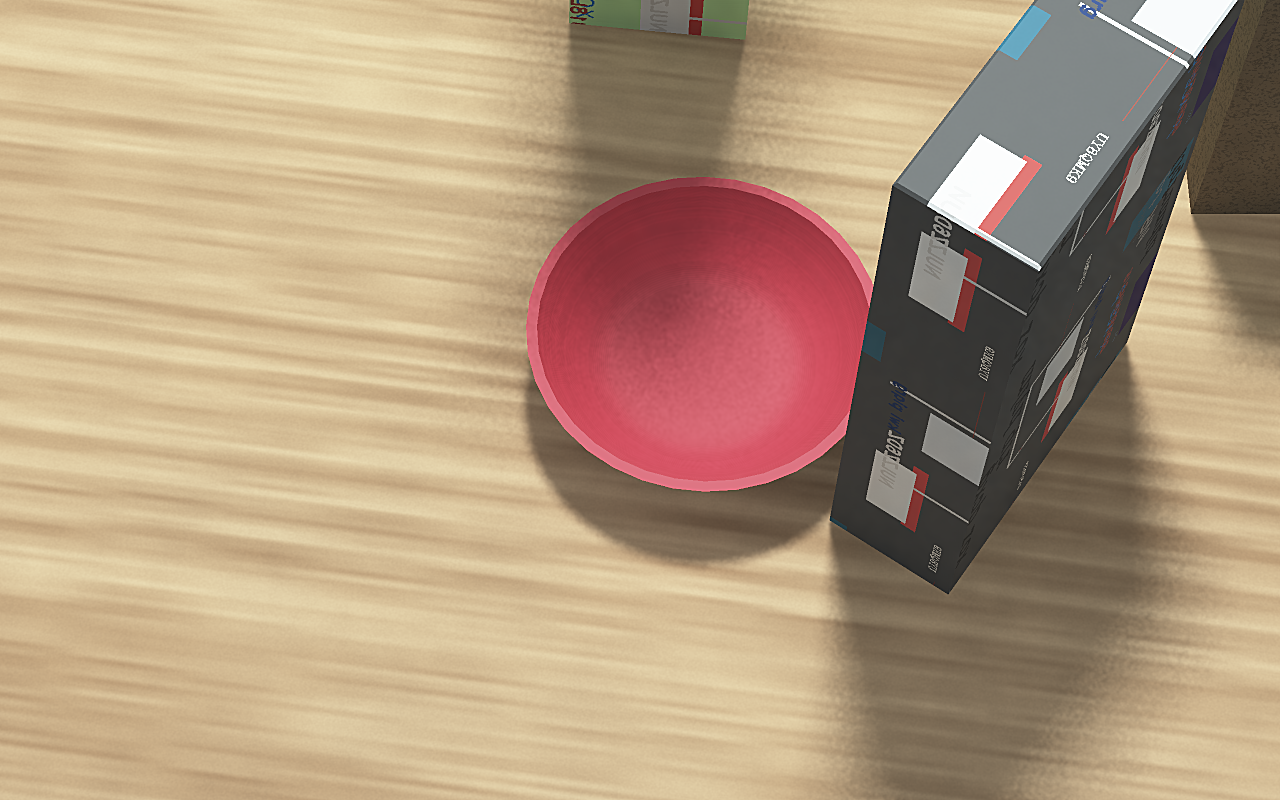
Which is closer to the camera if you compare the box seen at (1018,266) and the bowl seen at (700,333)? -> The box
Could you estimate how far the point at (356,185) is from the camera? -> 36.1 in
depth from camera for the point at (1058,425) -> 34.2 in
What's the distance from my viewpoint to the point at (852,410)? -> 31.9 in
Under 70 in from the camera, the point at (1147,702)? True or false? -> True
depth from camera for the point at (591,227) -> 34.8 in
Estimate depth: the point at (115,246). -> 35.6 in
